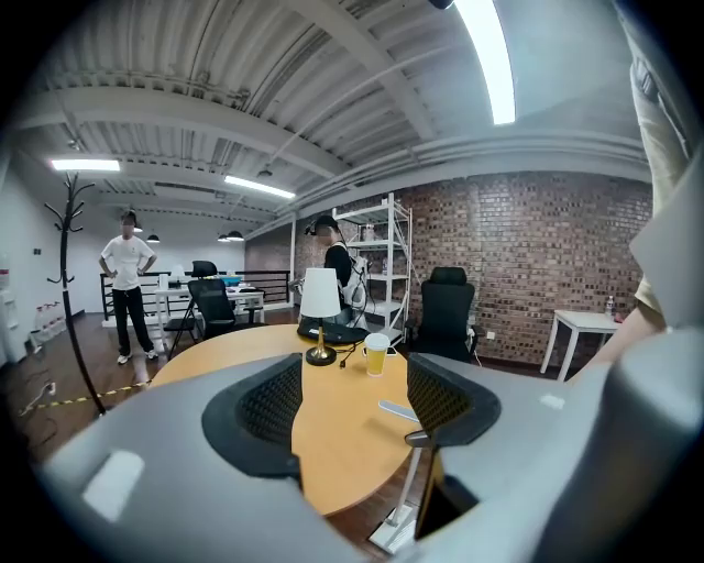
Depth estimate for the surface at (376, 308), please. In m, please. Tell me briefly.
Roughly 2.02 m from the viewpoint.
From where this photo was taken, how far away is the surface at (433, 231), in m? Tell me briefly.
2.01 m.
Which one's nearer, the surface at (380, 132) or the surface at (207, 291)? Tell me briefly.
The surface at (207, 291).
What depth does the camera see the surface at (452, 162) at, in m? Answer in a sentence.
Its depth is about 1.75 m.
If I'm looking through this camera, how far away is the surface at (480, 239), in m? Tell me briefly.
Roughly 1.65 m from the viewpoint.
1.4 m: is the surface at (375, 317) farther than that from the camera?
yes
